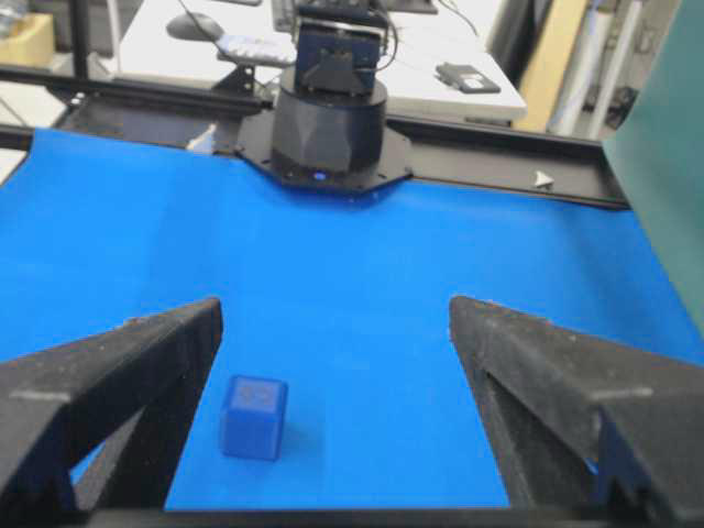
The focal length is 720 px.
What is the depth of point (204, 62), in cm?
111.8
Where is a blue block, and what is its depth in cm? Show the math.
Location: (254, 416)
Endpoints: (248, 459), (258, 378)
Span in pixels = √((258 - 248)² + (459 - 378)²) = 82 px
True span ≈ 5.5 cm
Depth = focal length × true span / span in pixels = 720 × 5.5 / 82 = 48.3 cm
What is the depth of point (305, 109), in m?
0.746
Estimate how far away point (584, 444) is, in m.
0.092
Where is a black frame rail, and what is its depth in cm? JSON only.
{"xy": [517, 177], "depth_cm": 86.9}
